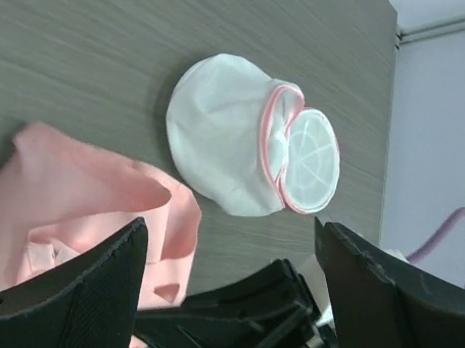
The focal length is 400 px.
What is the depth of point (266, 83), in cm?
41.6
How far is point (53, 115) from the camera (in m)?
0.342
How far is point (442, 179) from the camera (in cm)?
88.1
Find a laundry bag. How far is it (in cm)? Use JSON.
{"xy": [259, 152], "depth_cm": 38.2}
